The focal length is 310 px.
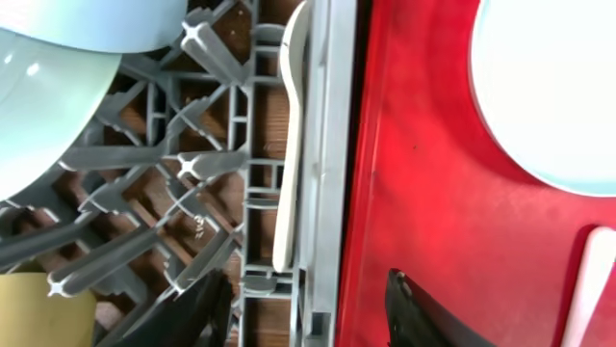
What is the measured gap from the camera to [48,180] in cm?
20.5

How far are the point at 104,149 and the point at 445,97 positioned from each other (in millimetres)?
207

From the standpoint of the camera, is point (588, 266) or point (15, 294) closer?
point (15, 294)

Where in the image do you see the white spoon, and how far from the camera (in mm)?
[289, 165], 166 mm

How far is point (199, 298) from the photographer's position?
0.073m

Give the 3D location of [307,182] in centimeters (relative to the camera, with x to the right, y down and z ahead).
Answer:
(0.0, 0.4, 15.9)

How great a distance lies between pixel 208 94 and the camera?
208 mm

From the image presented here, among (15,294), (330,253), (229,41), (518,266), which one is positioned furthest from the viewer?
(518,266)

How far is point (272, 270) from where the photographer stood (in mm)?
207

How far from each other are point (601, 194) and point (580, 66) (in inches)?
3.47

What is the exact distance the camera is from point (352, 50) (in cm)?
11.6

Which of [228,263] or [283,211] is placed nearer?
[283,211]

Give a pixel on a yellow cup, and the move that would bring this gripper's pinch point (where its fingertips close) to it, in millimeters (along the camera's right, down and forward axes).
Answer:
[38,313], offset (-131, 35, 57)

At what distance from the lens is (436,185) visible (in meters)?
0.220

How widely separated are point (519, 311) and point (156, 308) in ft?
0.853

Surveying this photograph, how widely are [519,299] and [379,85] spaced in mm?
188

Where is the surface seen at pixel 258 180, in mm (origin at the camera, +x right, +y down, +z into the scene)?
(-33, 4, 208)

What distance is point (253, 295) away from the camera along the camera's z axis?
0.680ft

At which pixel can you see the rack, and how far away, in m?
(322, 145), 0.119 m

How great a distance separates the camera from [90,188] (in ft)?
0.622
